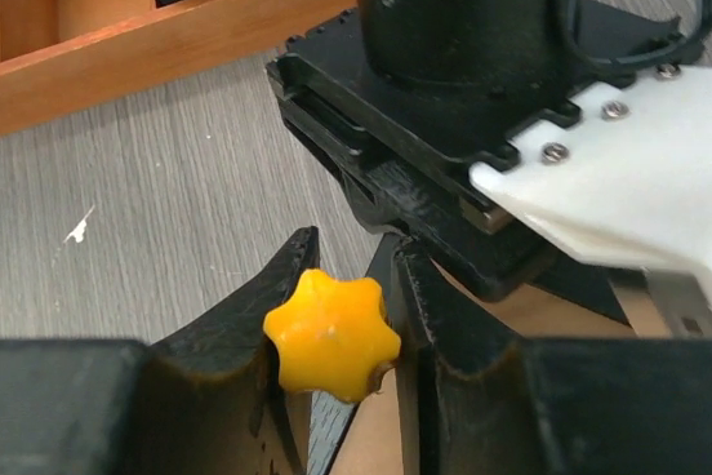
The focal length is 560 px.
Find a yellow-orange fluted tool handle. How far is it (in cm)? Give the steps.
Location: (332, 334)
Opposite edges: (323, 390), (340, 282)
Apparent size = √((340 - 323)² + (390 - 282)²) = 109 px
True size ≈ 1.7 cm
Distance = focal length × true size / apparent size = 560 × 1.7 / 109 = 8.7 cm
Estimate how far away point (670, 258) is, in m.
0.086
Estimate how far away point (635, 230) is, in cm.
9.2
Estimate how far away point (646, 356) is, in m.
0.034
